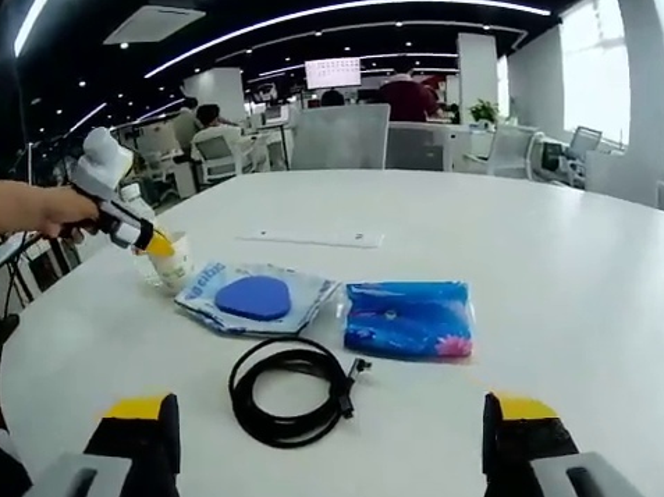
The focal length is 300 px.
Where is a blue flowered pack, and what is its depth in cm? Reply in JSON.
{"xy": [408, 316], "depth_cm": 29.6}
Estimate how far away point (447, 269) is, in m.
0.418
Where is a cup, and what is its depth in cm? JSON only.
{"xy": [171, 266], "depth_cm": 42.3}
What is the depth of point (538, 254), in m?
0.423
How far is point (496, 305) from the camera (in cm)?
33.2
